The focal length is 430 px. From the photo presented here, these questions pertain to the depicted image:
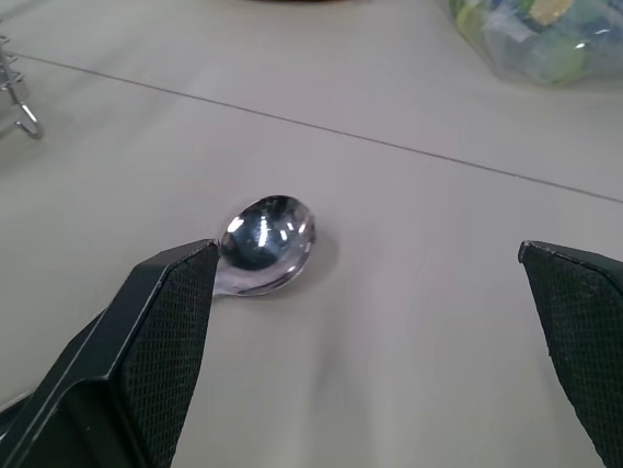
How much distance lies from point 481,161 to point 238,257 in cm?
17.2

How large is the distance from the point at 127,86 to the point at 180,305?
275mm

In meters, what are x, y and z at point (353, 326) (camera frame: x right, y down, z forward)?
(0.017, 0.037, 0.174)

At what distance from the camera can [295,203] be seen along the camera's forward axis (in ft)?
0.688

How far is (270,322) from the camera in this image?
0.561ft

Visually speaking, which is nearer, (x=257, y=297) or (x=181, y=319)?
(x=181, y=319)

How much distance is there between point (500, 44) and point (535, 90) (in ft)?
0.175

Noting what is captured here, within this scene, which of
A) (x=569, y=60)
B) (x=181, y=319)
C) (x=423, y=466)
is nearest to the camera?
(x=181, y=319)

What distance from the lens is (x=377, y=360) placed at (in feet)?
0.538

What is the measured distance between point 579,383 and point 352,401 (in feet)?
0.281

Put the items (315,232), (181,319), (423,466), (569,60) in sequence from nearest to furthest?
(181,319) → (423,466) → (315,232) → (569,60)

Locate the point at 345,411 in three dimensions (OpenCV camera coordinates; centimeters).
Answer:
(1.2, 6.1, 14.9)

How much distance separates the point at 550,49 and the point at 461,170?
0.167 metres

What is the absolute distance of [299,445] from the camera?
139 mm

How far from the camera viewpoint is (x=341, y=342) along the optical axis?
168mm

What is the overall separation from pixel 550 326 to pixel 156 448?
0.261ft

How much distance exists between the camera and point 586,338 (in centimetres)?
7.8

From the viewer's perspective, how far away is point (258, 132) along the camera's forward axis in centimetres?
27.3

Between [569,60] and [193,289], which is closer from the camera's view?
[193,289]

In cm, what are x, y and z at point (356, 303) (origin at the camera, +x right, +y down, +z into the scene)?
(1.9, 2.9, 18.2)

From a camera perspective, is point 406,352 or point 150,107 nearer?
point 406,352

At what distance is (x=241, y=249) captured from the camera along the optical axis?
0.193m

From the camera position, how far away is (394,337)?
0.563 ft
